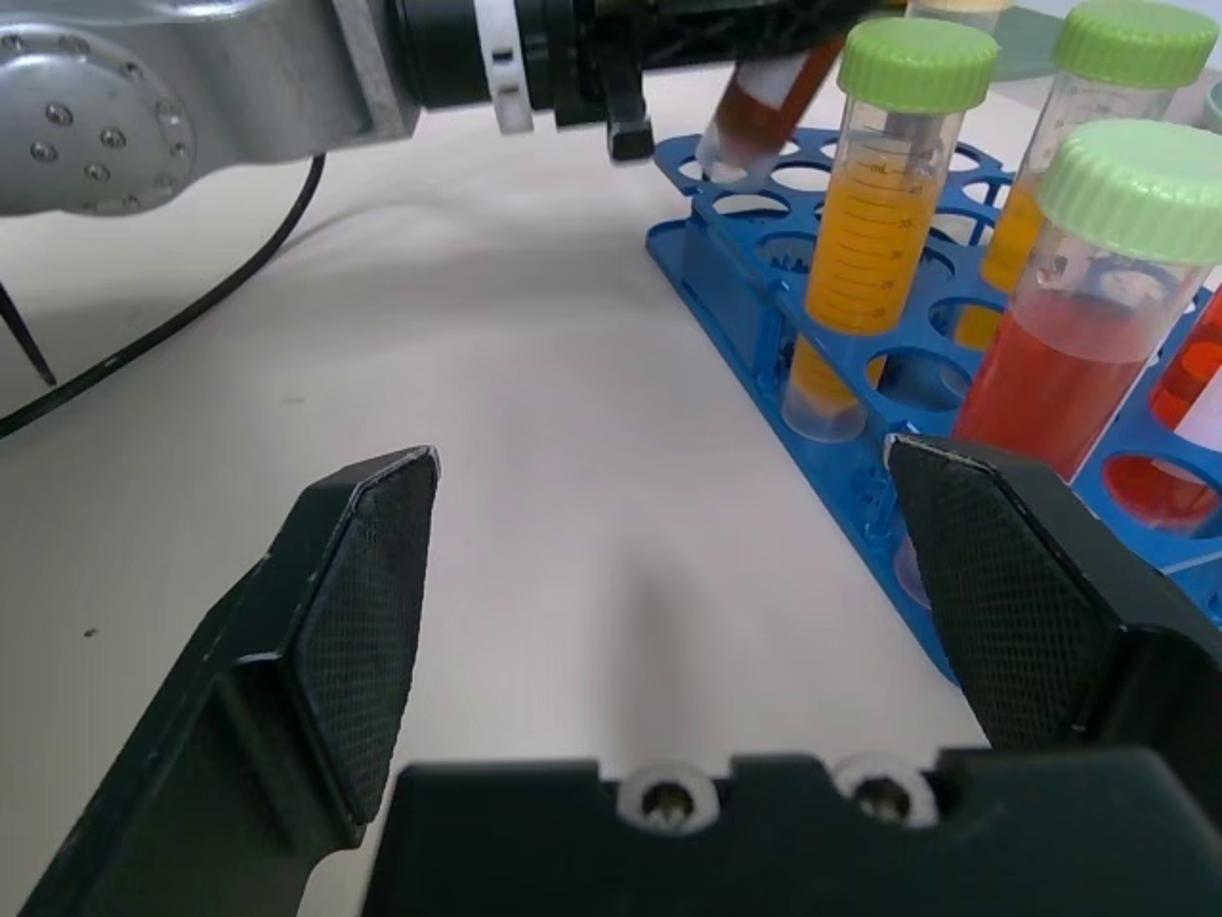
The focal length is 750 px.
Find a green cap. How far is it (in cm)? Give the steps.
Position in the image: (905, 65)
Endpoints: (842, 58), (990, 73)
Apparent size = sqrt((990 - 842)**2 + (73 - 58)**2) = 149 px
Physical size ~ 3.2 cm
Distance = focal length * physical size / apparent size = 750 * 3.2 / 149 = 16.1 cm
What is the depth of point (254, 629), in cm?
6.2
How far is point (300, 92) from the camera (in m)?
0.20
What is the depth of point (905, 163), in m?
0.18
